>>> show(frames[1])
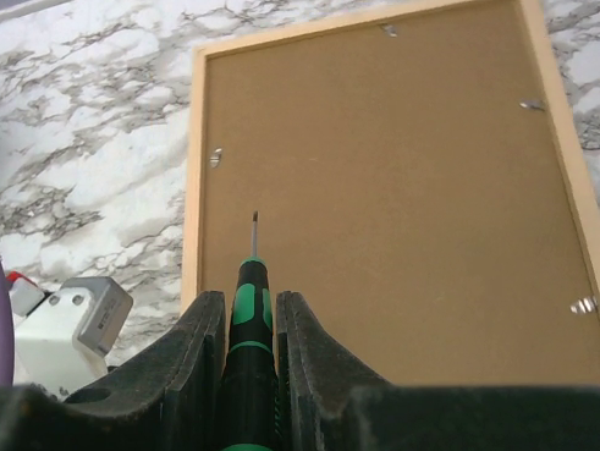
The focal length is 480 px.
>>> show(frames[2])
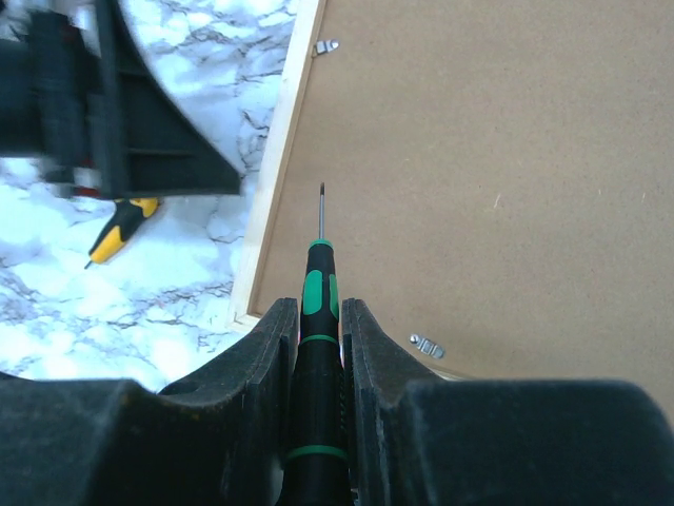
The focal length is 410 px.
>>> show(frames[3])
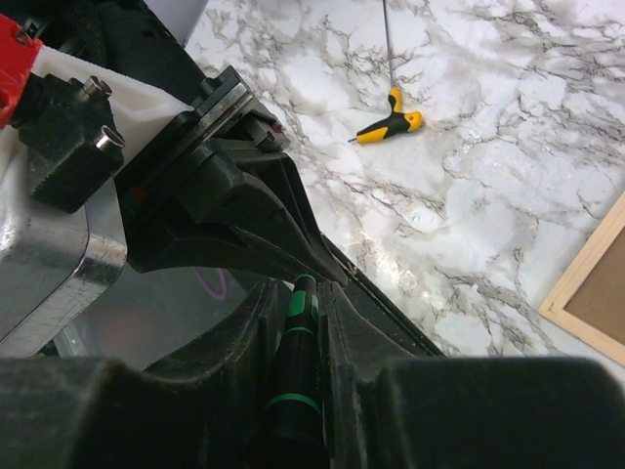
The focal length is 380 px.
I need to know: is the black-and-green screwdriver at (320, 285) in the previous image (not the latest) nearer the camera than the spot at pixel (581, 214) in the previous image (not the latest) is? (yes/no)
Yes.
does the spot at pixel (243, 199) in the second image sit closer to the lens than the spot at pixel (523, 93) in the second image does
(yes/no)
No.
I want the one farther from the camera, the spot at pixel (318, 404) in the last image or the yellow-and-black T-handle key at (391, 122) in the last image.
The yellow-and-black T-handle key at (391, 122) in the last image.
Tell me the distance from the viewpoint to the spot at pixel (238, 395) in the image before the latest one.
65 millimeters.
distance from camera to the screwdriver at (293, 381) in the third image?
98 millimeters.
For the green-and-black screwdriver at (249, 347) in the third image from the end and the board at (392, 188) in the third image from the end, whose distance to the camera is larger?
The board.
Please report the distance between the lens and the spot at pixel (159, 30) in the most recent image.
151 millimeters.
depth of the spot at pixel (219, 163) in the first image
462 millimeters.
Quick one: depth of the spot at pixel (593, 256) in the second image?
229 millimeters.
